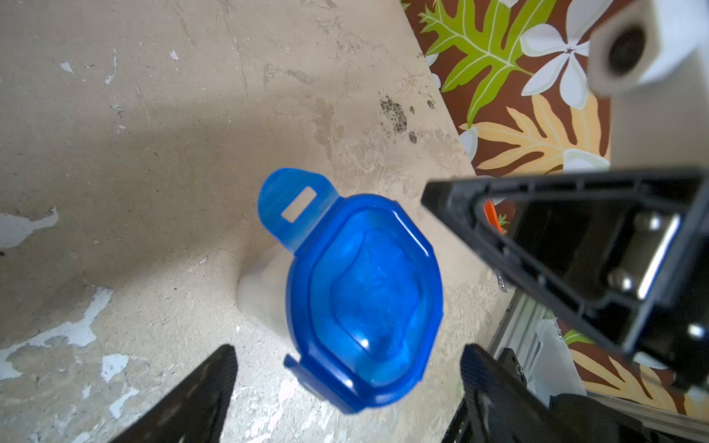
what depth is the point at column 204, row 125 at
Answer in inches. 8.8
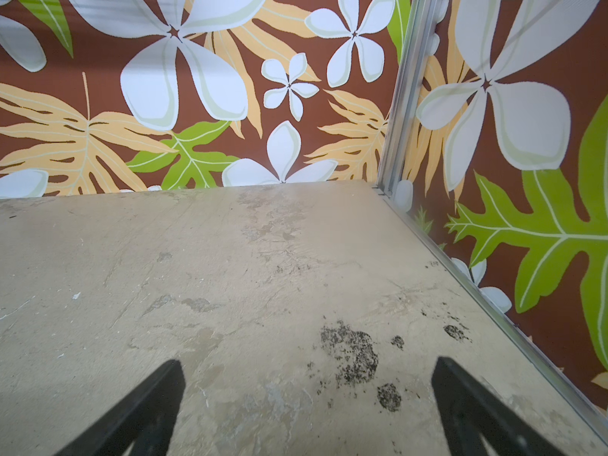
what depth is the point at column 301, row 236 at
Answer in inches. 14.3
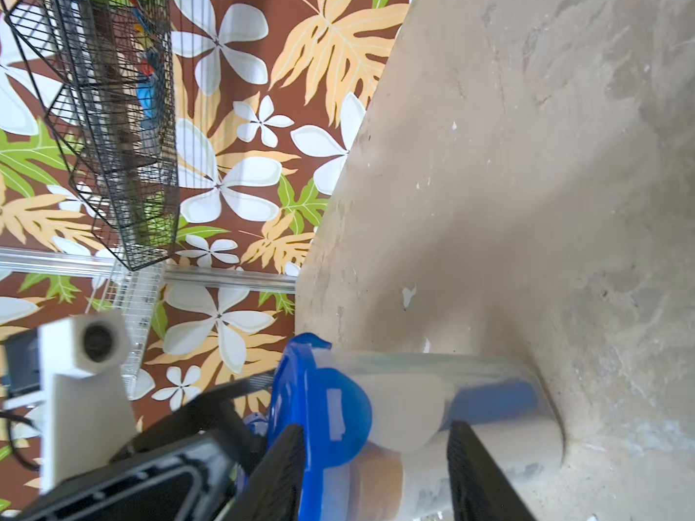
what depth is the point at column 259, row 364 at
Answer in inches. 34.7
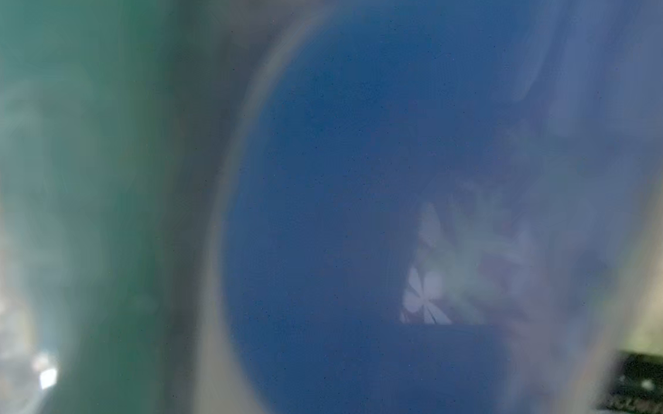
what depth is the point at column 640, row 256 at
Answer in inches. 7.3
